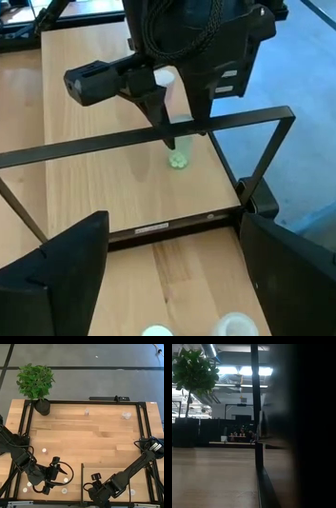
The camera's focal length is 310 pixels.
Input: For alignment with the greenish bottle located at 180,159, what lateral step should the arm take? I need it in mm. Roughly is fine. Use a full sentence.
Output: Relative to the jaws, the side-to-side position of the greenish bottle located at 180,159 is 26 millimetres to the right.
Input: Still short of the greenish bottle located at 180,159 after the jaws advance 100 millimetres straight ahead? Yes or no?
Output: Yes
